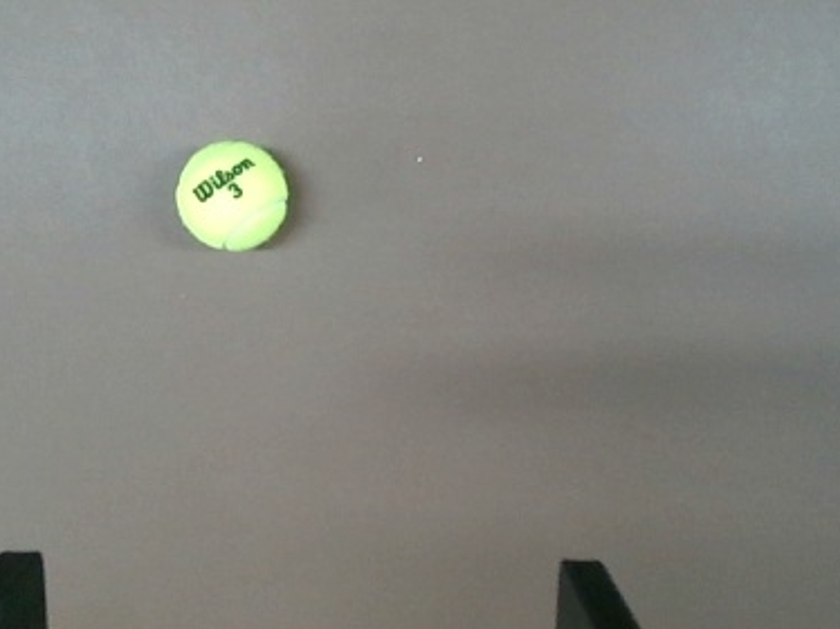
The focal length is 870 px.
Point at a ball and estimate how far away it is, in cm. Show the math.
Position in the image: (230, 196)
Edges: (176, 196), (290, 196)
Size in the image = 290 - 176 = 114 px
Physical size ≈ 6.9 cm
Depth = focal length · physical size / size in the image = 870 · 6.9 / 114 = 52.7 cm
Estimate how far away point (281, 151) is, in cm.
57.6
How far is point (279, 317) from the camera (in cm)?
59.0
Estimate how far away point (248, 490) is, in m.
0.605
